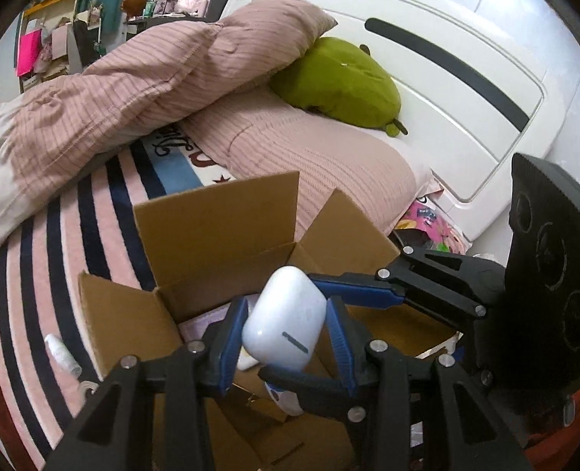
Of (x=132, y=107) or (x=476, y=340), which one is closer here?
(x=476, y=340)

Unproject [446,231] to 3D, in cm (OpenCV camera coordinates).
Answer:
(35.6, -1.2, 45.2)

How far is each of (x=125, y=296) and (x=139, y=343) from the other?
3.1 centimetres

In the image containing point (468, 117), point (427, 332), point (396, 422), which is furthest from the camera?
point (468, 117)

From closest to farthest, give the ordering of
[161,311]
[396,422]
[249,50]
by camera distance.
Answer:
[396,422]
[161,311]
[249,50]

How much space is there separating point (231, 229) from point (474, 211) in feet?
2.002

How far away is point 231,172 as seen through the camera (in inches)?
16.46

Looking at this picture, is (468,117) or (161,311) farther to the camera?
(468,117)

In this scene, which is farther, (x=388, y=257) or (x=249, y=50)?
(x=249, y=50)

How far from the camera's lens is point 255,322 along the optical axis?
3.76 inches

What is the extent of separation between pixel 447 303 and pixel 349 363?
0.068m

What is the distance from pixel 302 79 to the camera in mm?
463

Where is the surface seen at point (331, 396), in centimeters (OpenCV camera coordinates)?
(1.7, 6.4, 7.7)

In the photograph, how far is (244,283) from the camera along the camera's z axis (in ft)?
0.769

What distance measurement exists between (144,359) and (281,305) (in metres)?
0.087

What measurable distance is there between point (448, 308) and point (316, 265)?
129 millimetres

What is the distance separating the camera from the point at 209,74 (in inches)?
13.72

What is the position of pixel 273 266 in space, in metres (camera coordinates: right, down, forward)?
(-0.017, 0.032, 0.239)

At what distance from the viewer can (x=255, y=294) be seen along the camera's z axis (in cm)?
26.8

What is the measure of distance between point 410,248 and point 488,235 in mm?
621

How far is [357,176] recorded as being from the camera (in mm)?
359

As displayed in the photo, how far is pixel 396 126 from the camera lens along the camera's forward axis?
0.490 metres

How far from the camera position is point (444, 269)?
0.119 m
